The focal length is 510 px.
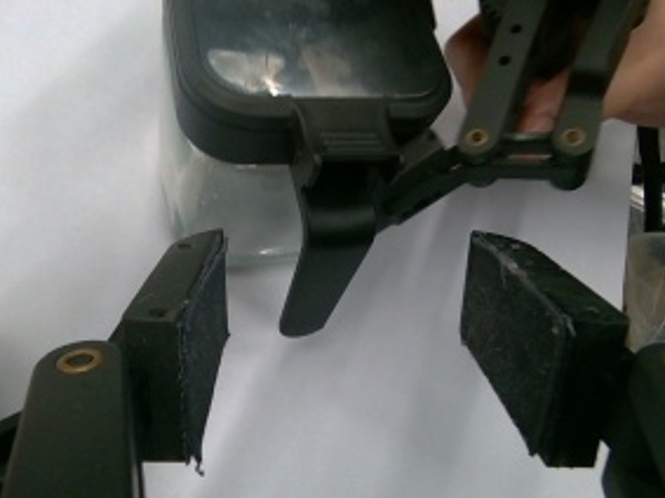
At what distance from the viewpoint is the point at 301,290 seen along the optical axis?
0.141 m

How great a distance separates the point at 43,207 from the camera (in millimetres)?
182

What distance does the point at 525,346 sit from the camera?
84mm

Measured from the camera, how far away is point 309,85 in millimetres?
127

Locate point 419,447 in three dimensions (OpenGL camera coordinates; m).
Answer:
(0.031, -0.071, -0.183)

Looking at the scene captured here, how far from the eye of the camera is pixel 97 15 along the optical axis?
0.234m

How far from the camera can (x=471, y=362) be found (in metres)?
0.206

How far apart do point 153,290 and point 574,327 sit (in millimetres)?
62

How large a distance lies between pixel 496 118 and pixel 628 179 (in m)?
0.190

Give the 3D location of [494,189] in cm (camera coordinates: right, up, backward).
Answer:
(7.9, 2.9, -25.6)

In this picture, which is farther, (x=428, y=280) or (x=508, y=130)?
(x=428, y=280)

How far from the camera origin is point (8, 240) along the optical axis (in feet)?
0.565

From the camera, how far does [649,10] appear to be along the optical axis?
0.169 meters

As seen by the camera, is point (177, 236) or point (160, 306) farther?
point (177, 236)

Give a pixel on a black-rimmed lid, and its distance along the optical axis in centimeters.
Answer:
(304, 62), 13.0 centimeters

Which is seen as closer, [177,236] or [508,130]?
[508,130]

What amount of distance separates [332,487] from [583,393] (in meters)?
0.116
